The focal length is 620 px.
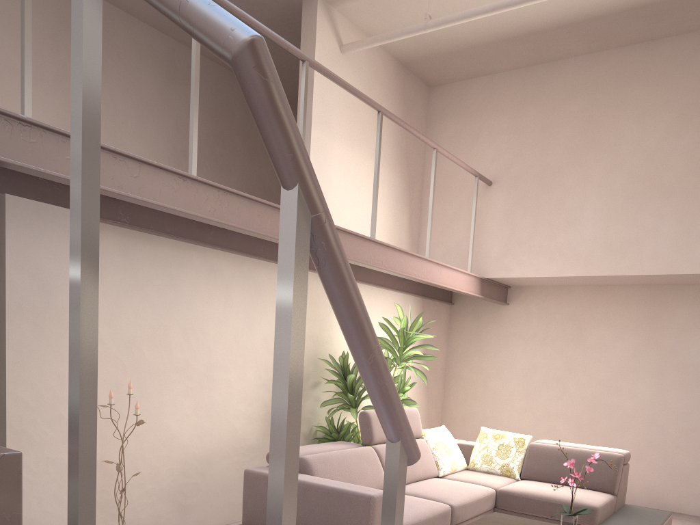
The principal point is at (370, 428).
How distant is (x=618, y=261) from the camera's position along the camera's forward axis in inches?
225

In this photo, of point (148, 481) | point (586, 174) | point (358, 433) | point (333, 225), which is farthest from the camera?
point (586, 174)

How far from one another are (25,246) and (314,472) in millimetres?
1990

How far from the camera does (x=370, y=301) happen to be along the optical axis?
237 inches

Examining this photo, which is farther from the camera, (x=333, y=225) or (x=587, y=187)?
(x=587, y=187)

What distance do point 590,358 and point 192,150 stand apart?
469 cm

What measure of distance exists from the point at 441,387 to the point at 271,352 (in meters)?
3.00

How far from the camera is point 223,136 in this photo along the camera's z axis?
659 cm

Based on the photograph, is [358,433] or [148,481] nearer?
[148,481]

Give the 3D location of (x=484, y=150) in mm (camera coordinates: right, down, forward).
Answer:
(1164, -2855, 6362)

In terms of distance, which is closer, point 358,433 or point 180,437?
point 180,437

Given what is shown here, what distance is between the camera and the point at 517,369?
7006 millimetres

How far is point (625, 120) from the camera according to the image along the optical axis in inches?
221

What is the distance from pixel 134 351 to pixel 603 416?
4737mm

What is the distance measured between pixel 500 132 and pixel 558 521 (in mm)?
4028

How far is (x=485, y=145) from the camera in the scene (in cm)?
635

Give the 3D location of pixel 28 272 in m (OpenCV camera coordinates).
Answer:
(-1.74, -0.79, 3.15)

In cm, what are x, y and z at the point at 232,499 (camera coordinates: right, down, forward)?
(-107, 55, 479)

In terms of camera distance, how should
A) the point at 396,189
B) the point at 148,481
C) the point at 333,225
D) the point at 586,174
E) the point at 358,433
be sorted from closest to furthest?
1. the point at 333,225
2. the point at 148,481
3. the point at 358,433
4. the point at 586,174
5. the point at 396,189

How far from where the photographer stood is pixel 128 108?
5.65 metres

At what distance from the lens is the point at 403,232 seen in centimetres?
655

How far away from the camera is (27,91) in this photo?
2.56 m

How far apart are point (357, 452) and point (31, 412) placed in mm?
2038
